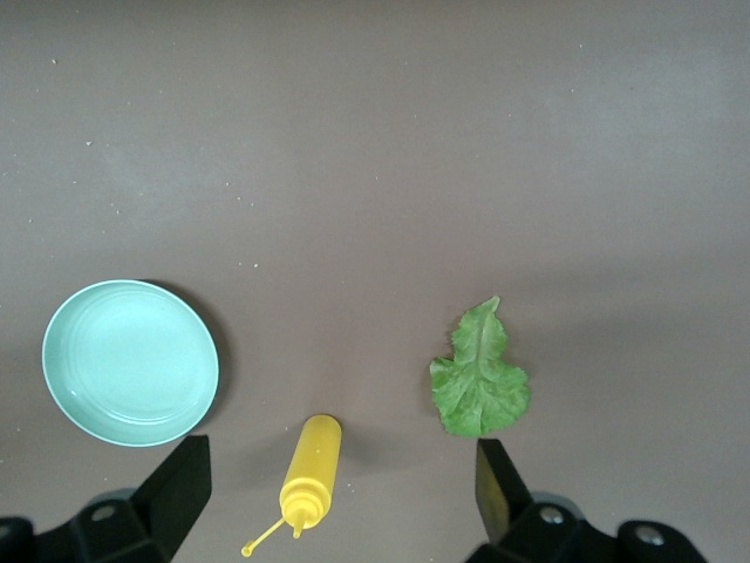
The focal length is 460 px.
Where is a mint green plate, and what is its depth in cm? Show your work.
Pixel: (129, 354)
Edge pixels: (42, 363), (217, 363)
Size in pixels = 217 - 42 = 175 px
Actual size: about 19.7 cm
Depth = focal length * actual size / size in pixels = 460 * 19.7 / 175 = 51.8 cm
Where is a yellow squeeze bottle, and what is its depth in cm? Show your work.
Pixel: (306, 493)
Edge pixels: (284, 484), (330, 507)
Size in pixels = sqrt((330 - 284)^2 + (507 - 484)^2) = 51 px
Actual size: about 4.8 cm
Depth = focal length * actual size / size in pixels = 460 * 4.8 / 51 = 43.3 cm
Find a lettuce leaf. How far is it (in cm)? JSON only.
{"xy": [481, 393], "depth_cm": 53.5}
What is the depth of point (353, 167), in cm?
50.0
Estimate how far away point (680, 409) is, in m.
0.551
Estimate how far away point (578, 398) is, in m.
0.549
